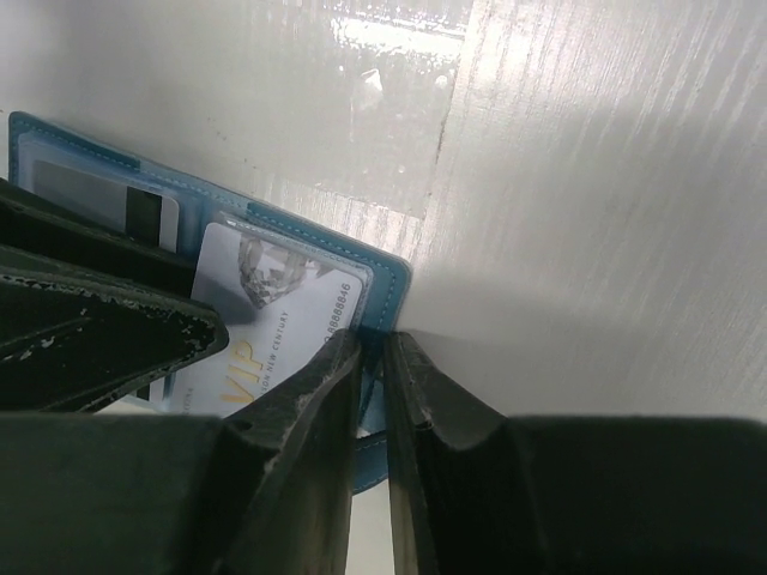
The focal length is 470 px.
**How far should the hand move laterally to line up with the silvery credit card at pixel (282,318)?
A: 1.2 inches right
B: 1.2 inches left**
B: 1.2 inches left

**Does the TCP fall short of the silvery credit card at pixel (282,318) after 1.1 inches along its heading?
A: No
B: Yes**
A: No

